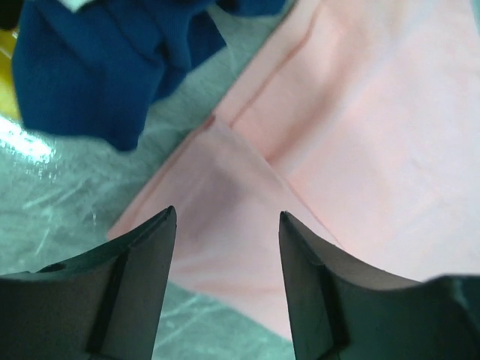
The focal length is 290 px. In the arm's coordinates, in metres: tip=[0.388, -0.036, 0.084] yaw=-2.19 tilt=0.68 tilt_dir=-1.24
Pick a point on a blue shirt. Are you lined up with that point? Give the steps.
Blue shirt: at (97, 67)
Spot straight below the gripper: (189, 176)
Error right in the picture ~ -0.050 m
Error up in the picture ~ 0.071 m
Picture right, in the arm's axes = (cos(yaw), sin(yaw)) = (cos(-2.19), sin(-2.19)) = (-0.580, -0.814)
Picture up, in the arm's axes = (-sin(yaw), cos(yaw)) = (0.814, -0.580)
Move = error right * picture right + error up * picture up = -0.050 * (-0.580, -0.814) + 0.071 * (0.814, -0.580) = (0.087, 0.000) m
Goal = tip + move = (0.388, -0.036) + (0.087, 0.000) = (0.475, -0.036) m
Distance to move = sqrt(0.087**2 + 0.000**2) = 0.087 m
Lined up (within 0.02 m)? 0.087 >= 0.02, so no
